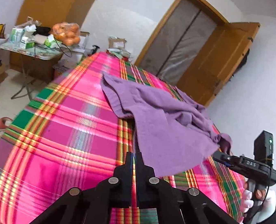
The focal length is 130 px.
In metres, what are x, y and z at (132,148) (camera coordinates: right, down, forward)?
(-0.009, 0.061, 0.204)

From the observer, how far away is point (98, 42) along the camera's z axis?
1.509 m

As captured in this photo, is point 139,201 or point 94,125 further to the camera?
point 94,125

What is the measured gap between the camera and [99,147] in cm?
17.2

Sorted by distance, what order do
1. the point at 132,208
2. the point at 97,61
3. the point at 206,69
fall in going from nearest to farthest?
the point at 132,208 → the point at 97,61 → the point at 206,69

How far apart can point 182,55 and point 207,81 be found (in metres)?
0.838

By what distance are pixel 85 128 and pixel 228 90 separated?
1.588m

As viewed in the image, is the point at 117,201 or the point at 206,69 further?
the point at 206,69

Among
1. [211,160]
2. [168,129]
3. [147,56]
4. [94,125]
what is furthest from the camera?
[147,56]

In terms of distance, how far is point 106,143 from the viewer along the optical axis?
0.607ft

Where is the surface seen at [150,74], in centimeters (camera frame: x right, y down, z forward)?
(7.2, -21.4, 70.0)

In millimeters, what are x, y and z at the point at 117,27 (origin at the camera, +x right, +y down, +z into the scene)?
(-265, -1160, 1408)

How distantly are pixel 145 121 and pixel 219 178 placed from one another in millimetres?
269

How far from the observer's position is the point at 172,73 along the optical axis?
6.802ft

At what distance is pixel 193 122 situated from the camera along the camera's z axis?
1.256ft

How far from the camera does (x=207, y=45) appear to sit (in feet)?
5.284

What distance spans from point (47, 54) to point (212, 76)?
157.8cm

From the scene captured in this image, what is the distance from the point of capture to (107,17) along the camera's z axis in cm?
131.7

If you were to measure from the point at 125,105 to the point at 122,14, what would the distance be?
1686 mm

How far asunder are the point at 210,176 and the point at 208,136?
20.3 cm

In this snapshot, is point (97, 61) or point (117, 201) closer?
point (117, 201)

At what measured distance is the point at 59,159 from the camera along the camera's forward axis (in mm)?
124

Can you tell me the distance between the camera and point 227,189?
9.35 inches
